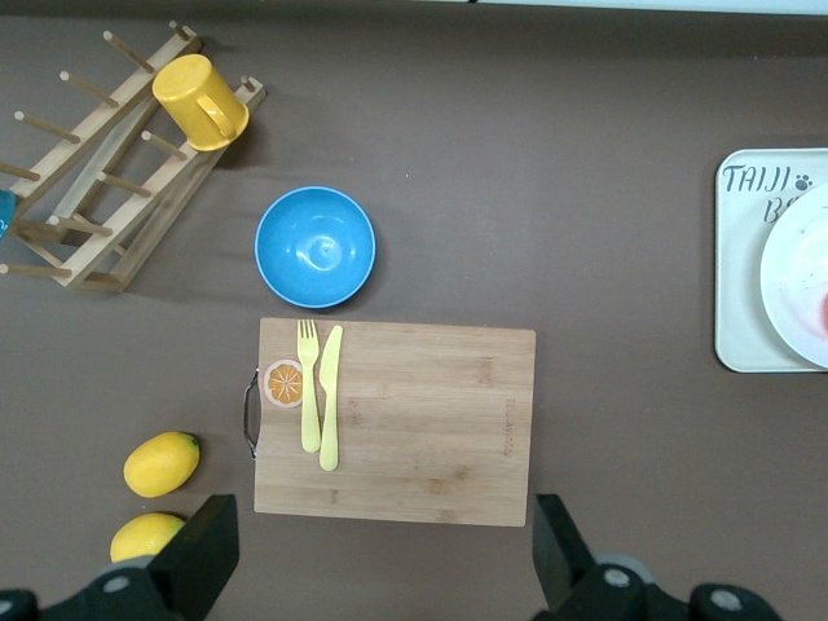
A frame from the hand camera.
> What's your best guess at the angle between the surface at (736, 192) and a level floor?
1°.
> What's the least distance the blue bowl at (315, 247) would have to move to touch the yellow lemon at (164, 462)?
19.6 centimeters.
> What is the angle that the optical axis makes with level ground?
88°.
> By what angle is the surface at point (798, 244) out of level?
0°.
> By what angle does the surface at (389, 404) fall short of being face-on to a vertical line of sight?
1°.
